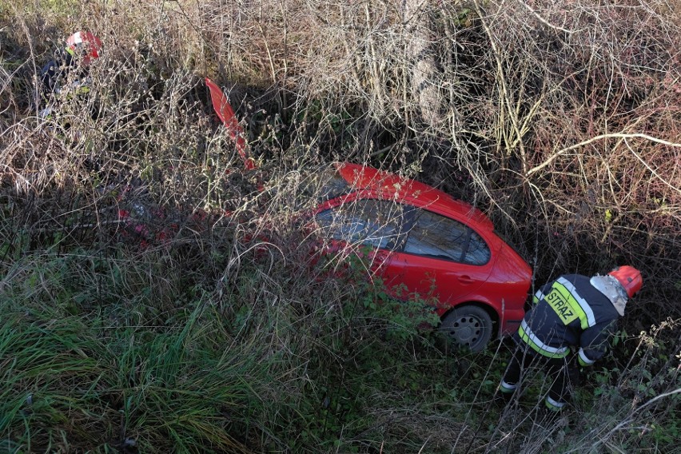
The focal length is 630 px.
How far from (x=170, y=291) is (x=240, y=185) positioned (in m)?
1.14

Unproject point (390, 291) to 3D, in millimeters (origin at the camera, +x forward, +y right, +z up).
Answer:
(5289, 422, -543)

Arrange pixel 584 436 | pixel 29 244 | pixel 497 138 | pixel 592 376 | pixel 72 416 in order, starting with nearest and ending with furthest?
1. pixel 72 416
2. pixel 584 436
3. pixel 29 244
4. pixel 592 376
5. pixel 497 138

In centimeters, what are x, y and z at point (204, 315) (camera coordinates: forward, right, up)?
(434, -94, -61)

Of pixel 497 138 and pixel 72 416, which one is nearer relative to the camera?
pixel 72 416

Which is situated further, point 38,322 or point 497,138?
point 497,138

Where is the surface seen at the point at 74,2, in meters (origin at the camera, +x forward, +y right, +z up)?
(8.26, -3.50, 2.96)

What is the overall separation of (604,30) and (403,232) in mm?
3707

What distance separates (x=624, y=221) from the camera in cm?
742

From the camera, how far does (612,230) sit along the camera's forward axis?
730 cm

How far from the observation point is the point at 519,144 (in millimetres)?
7727

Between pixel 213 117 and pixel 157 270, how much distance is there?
335 cm

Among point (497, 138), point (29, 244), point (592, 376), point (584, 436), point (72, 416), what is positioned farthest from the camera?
point (497, 138)

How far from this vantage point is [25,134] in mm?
5102

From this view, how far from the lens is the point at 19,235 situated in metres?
4.77

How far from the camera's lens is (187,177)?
5078 millimetres

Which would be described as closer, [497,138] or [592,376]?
[592,376]

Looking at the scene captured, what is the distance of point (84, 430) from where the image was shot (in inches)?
131

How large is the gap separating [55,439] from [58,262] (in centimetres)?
172

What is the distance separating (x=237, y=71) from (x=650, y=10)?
5080mm

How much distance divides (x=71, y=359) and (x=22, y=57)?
618 centimetres

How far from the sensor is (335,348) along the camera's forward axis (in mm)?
4566

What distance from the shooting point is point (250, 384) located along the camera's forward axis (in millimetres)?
3918
